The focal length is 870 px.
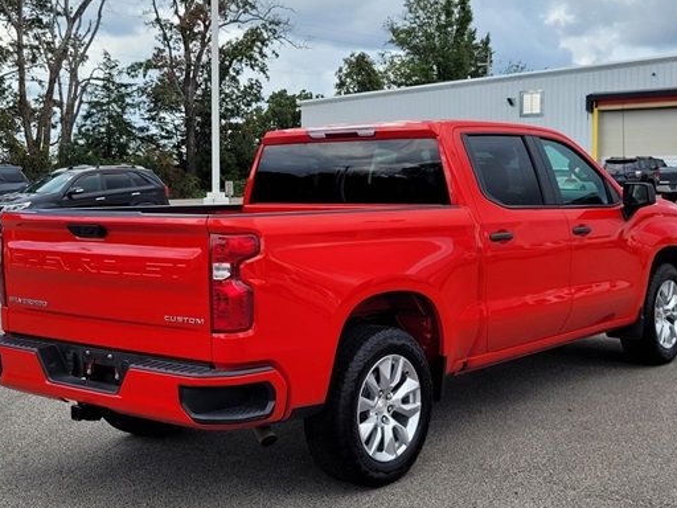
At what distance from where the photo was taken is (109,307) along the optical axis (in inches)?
158

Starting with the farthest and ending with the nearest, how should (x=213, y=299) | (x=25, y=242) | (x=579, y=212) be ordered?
(x=579, y=212) → (x=25, y=242) → (x=213, y=299)

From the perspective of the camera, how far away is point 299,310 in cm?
387

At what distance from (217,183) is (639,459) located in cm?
1939

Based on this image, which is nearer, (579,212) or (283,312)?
(283,312)

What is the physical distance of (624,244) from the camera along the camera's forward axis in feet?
20.5

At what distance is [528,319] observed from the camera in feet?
17.6

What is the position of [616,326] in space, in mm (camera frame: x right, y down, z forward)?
(2027, 524, 6342)

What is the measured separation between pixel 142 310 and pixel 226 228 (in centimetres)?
60

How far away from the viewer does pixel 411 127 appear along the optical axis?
205 inches

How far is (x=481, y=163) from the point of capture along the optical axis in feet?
17.4

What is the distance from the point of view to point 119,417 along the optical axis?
5.05 metres

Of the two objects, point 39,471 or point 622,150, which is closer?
point 39,471

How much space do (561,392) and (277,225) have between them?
124 inches

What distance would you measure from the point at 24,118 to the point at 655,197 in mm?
42930

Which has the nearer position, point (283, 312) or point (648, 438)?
point (283, 312)

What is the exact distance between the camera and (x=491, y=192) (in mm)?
5239

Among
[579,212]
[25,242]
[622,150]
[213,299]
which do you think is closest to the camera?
[213,299]

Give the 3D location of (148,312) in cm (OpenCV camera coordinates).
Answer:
(-85, 26, 388)

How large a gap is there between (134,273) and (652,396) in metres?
3.78

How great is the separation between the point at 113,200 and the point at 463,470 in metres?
15.7

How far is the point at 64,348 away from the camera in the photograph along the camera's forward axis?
4.28m

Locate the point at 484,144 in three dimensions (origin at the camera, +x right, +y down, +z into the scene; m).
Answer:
(0.91, -0.68, 5.41)
